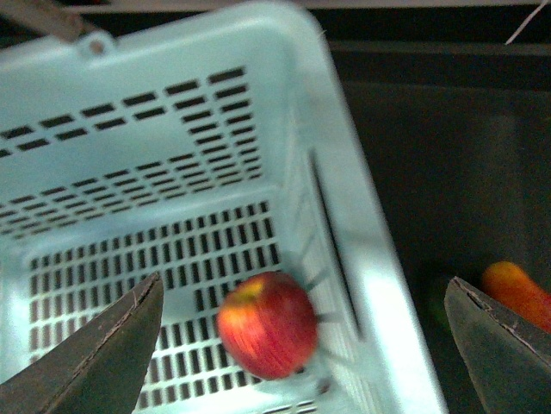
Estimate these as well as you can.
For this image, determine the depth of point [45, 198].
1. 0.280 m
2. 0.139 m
1. 0.280 m
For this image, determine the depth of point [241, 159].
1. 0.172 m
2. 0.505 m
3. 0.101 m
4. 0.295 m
4. 0.295 m
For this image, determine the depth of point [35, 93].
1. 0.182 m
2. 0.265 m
1. 0.182 m
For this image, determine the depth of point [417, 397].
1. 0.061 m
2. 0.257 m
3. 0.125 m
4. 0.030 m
3. 0.125 m
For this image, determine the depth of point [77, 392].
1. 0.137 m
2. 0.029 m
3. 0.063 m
3. 0.063 m
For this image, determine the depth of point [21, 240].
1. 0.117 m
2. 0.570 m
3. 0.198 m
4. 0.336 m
4. 0.336 m
